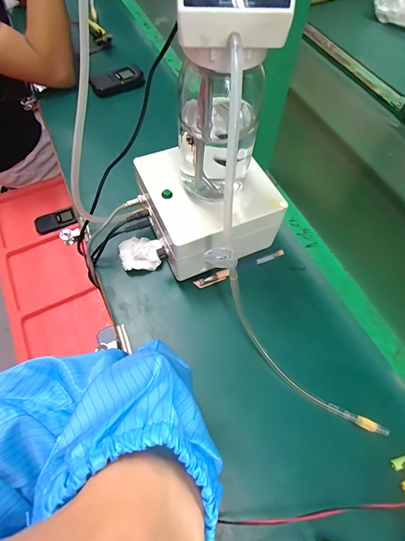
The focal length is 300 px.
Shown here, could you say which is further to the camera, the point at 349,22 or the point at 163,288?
the point at 349,22

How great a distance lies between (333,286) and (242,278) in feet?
0.440

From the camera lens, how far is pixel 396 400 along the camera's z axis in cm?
37.1

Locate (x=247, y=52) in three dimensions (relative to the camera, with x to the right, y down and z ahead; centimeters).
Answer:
(3.5, -17.2, 23.8)

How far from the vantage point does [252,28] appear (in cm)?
22.1

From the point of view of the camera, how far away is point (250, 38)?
226 millimetres

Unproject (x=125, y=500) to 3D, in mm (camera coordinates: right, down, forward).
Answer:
(-27, 81, 107)

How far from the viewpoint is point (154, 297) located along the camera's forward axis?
0.432m

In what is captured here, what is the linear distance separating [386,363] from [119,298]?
0.368 meters

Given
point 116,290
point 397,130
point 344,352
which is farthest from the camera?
point 397,130

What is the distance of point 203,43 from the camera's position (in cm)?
22.6

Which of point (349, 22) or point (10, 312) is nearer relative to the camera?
point (10, 312)

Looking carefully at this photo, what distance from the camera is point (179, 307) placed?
0.425 meters

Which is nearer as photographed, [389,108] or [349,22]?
[389,108]

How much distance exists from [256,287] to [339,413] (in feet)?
0.616

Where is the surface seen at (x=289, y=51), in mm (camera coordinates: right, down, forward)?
(112, -284, 391)

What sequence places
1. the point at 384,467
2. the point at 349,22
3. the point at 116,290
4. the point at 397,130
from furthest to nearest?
the point at 349,22, the point at 397,130, the point at 116,290, the point at 384,467

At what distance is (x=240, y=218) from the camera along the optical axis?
0.378 m

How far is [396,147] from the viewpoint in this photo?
608 millimetres

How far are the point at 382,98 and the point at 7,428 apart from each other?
2.812ft

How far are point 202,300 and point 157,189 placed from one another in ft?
0.539

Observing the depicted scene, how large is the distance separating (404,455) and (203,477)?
0.337 metres

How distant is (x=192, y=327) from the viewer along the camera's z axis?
41.5 centimetres
